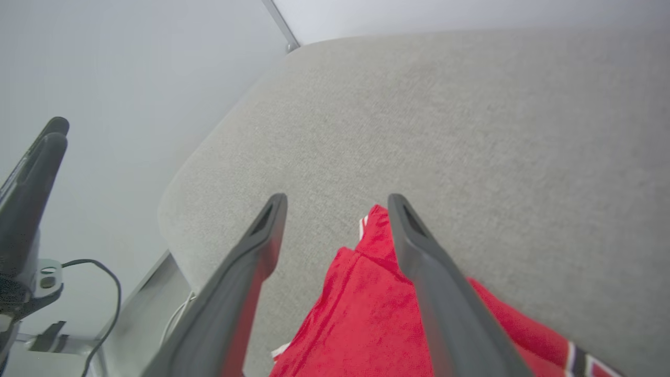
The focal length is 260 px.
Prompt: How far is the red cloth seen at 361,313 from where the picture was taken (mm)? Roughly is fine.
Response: Approx. 177 millimeters

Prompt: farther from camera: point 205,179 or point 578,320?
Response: Point 205,179

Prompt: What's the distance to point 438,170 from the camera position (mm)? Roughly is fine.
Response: Approx. 233 millimeters

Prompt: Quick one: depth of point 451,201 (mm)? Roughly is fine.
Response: Approx. 212 millimeters

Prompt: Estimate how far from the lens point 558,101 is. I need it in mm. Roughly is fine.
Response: Approx. 220 millimeters

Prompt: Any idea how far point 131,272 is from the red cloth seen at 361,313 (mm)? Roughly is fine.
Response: Approx. 926 millimeters

